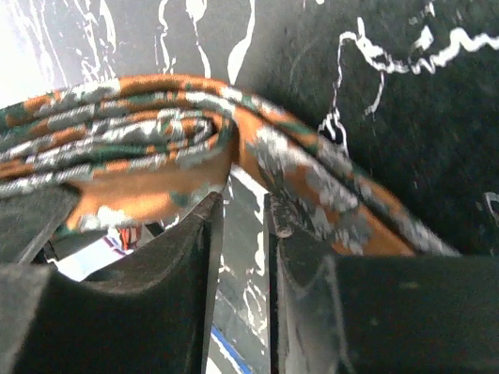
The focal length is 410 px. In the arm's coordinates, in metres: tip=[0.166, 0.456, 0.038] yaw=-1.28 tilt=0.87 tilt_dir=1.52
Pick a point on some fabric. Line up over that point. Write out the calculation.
Fabric: at (137, 138)
Where the gripper would land: (280, 177)
Error right in the picture ≈ -0.018 m
Error up in the picture ≈ 0.030 m
Picture right, in the arm's axes = (cos(yaw), sin(yaw)) = (cos(-1.28), sin(-1.28)) = (0.287, -0.958)
Picture up, in the arm's axes = (-sin(yaw), cos(yaw)) = (0.958, 0.287)
Move = error right × picture right + error up × picture up = -0.018 × (0.287, -0.958) + 0.030 × (0.958, 0.287) = (0.024, 0.026) m
Target = tip + move = (0.166, 0.456) + (0.024, 0.026) = (0.190, 0.482) m
Length of the move = √(0.024² + 0.026²) = 0.035 m
Lined up before moving (within 0.02 m)? 0.035 ≥ 0.02, so no
